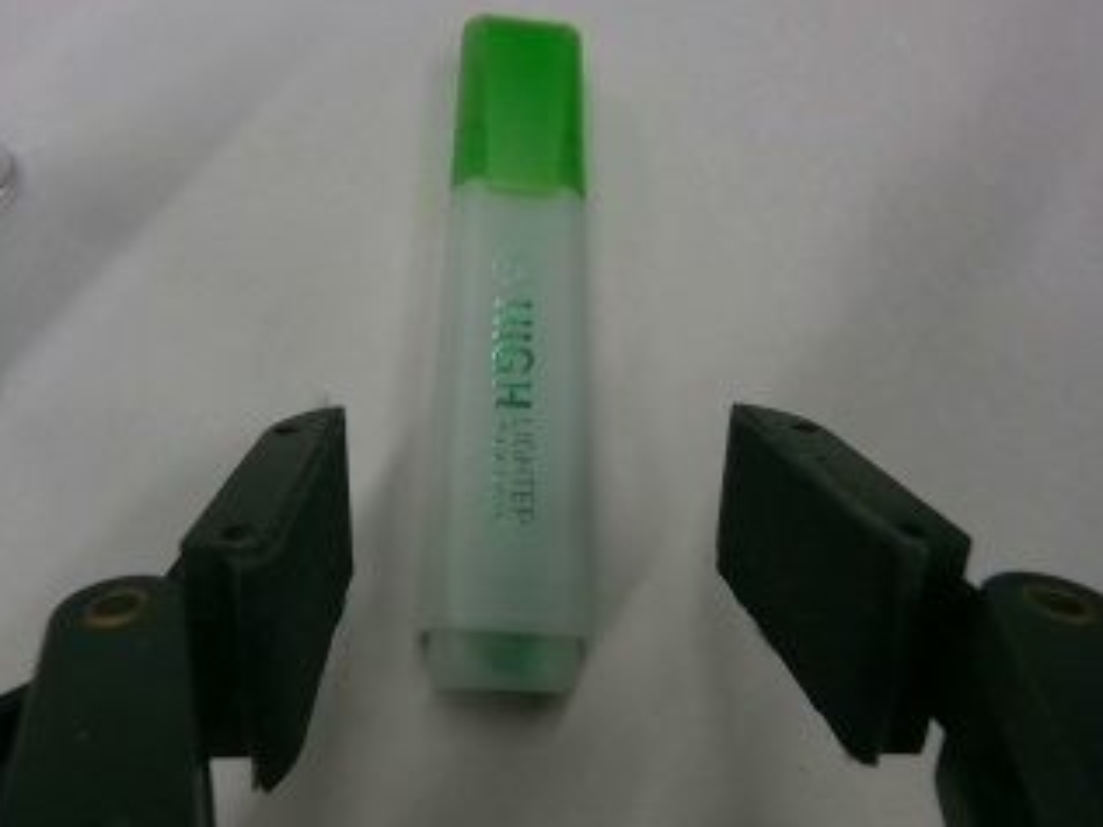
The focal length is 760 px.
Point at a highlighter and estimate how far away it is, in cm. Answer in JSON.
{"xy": [507, 357], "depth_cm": 11.7}
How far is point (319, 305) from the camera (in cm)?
13.4
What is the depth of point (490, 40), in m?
0.141
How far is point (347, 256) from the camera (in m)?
0.138
